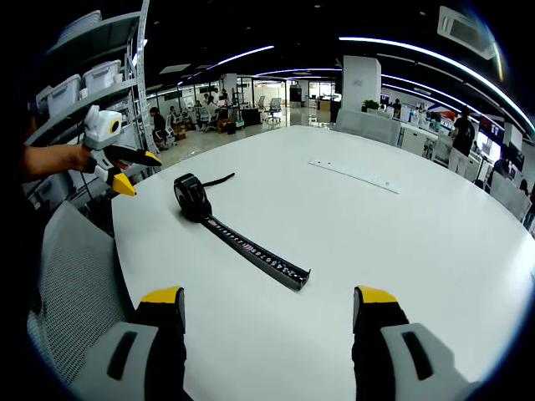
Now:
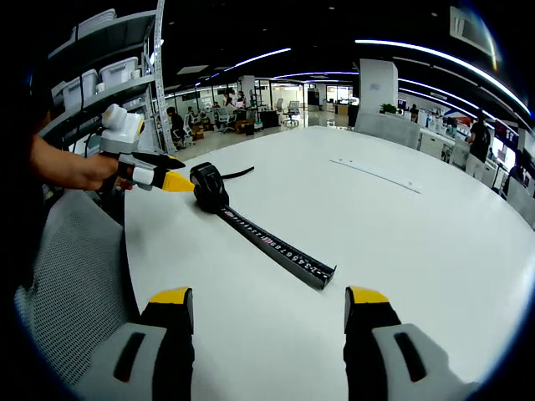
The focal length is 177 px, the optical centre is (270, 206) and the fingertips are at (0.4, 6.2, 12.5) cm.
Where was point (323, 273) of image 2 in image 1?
[299, 276]
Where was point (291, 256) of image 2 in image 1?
[270, 262]
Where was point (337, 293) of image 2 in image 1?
[314, 294]
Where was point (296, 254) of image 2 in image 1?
[274, 259]
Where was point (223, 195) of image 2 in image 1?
[206, 204]
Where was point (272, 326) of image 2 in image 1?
[256, 325]
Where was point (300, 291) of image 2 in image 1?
[280, 293]
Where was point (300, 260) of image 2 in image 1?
[278, 264]
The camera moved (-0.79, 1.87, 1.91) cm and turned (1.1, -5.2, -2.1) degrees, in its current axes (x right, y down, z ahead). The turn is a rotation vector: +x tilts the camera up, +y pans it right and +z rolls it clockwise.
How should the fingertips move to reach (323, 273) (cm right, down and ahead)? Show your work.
Match in image 1: (299, 276)
Lens distortion: too large to triangulate
Depth by eye ~ 18.6 cm
Right of the camera ~ 6.1 cm
Down from the camera ~ 7.7 cm
Offset = (right, down, depth) - fingertips = (6.1, 7.7, 18.6) - (0.4, 6.2, 12.5) = (5.7, 1.5, 6.1) cm
If I closed now, would that point be between the fingertips? no
